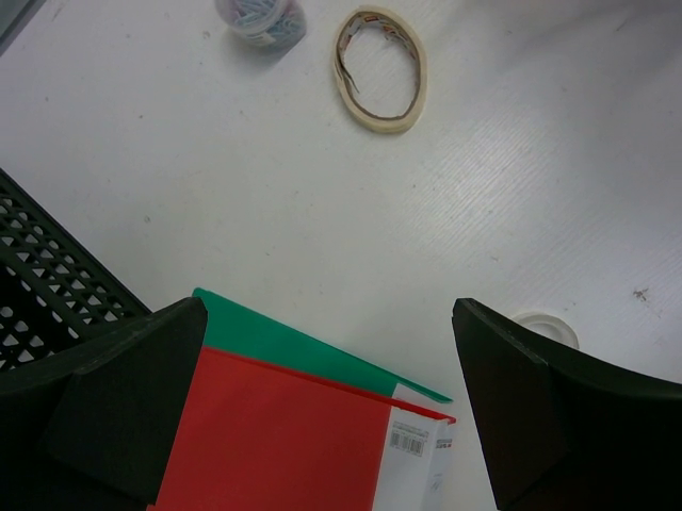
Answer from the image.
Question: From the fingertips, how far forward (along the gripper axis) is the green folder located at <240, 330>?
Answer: 10.4 centimeters in the pointing direction.

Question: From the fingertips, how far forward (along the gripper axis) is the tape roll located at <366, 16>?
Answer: 29.7 centimeters in the pointing direction.

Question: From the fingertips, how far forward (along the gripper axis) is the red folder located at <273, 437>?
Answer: 2.4 centimeters in the pointing direction.

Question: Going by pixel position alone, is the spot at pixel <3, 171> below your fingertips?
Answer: No.

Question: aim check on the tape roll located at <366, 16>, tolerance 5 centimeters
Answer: Yes.

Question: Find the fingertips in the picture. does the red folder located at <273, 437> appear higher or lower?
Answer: In the picture, the red folder located at <273, 437> appears lower than the fingertips.

